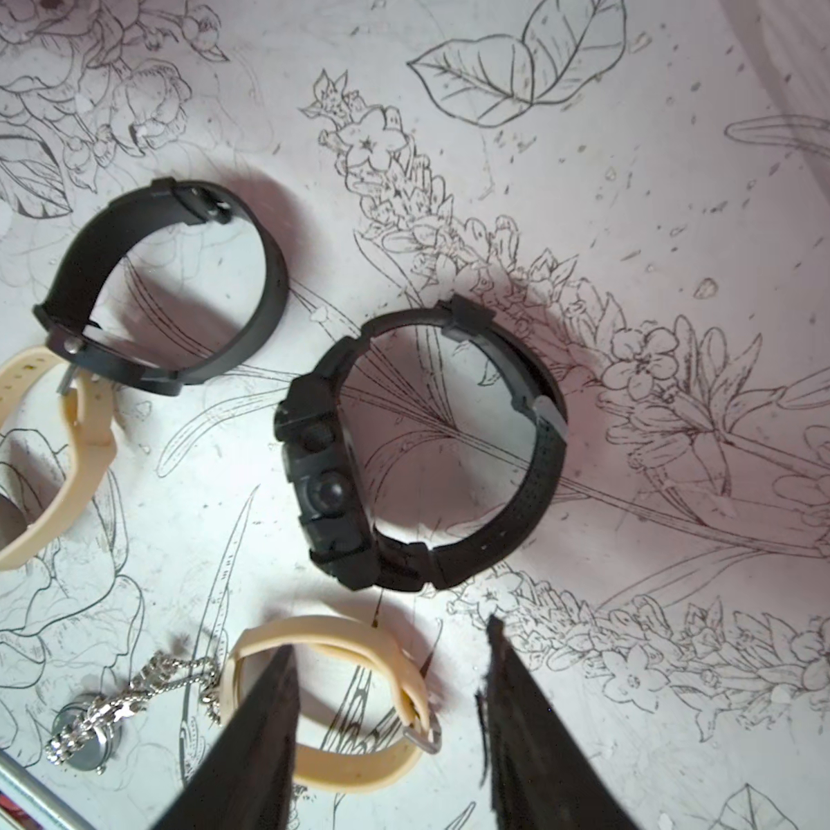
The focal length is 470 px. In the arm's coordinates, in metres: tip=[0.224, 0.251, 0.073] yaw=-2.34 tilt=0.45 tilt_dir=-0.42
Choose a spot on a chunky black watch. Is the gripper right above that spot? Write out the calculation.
Chunky black watch: pixel (355, 551)
Spot straight below the gripper: (412, 603)
Gap right in the picture ≈ -0.013 m
Gap up in the picture ≈ 0.015 m
Picture right, in the arm's axes = (cos(yaw), sin(yaw)) = (cos(-2.34), sin(-2.34)) = (-0.696, -0.718)
Picture up, in the arm's axes = (-sin(yaw), cos(yaw)) = (0.718, -0.696)
Move = gap right · picture right + gap up · picture up = -0.013 · (-0.696, -0.718) + 0.015 · (0.718, -0.696) = (0.020, -0.001) m
Target = tip + move = (0.224, 0.251) + (0.020, -0.001) = (0.244, 0.250) m
Distance to move = √(0.020² + (-0.001)²) = 0.02002 m
Lined up (within 0.02 m)? 0.02002 ≥ 0.02, so no
